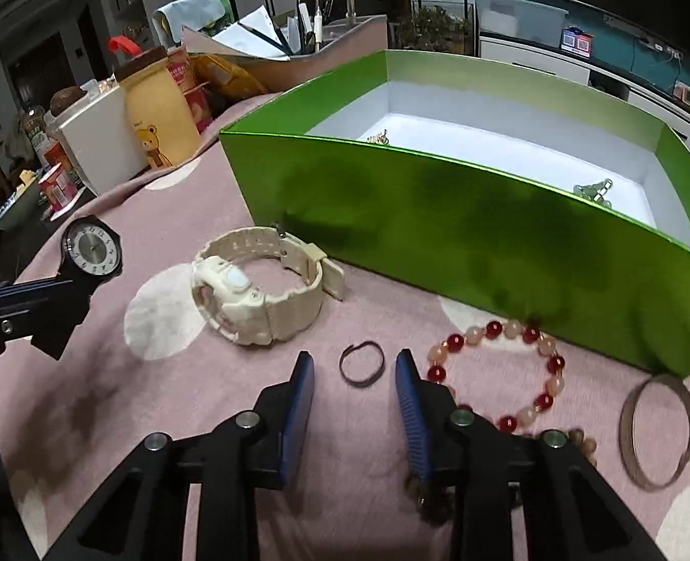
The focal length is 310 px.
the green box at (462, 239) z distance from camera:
0.114 m.
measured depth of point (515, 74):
0.193 m.
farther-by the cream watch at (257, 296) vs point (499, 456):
0.062 m.
